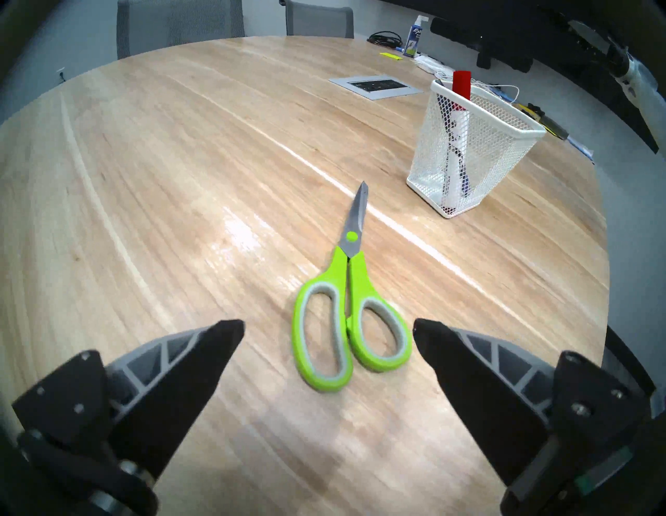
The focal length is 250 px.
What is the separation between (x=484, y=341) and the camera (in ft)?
0.257

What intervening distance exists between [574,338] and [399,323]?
0.617ft

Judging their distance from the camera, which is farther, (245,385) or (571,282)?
(571,282)

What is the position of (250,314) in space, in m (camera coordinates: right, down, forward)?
(-0.052, 0.038, 0.161)

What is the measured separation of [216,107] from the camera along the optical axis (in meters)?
0.334

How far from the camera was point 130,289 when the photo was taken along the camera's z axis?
0.154 metres

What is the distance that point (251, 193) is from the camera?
0.233 meters

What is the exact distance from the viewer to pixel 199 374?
0.078 meters

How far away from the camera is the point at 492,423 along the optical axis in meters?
0.061

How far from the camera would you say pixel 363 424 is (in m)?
0.133

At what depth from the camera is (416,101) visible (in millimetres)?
525

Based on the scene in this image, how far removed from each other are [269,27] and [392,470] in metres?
2.426

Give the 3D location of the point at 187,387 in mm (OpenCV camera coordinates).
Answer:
(-45, 41, 72)

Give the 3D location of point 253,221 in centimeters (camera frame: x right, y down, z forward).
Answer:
(-6.6, -2.9, 21.2)

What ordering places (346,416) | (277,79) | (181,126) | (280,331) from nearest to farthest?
(346,416) < (280,331) < (181,126) < (277,79)

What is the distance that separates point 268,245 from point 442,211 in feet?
0.600

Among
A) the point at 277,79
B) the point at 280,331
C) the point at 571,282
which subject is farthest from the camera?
the point at 277,79

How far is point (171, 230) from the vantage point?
19.0 cm

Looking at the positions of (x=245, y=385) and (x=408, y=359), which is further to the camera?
(x=408, y=359)

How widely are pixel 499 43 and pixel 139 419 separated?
137.8 cm

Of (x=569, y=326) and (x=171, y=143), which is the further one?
(x=171, y=143)

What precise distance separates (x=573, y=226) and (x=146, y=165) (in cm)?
57.0

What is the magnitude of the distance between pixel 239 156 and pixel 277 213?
98mm
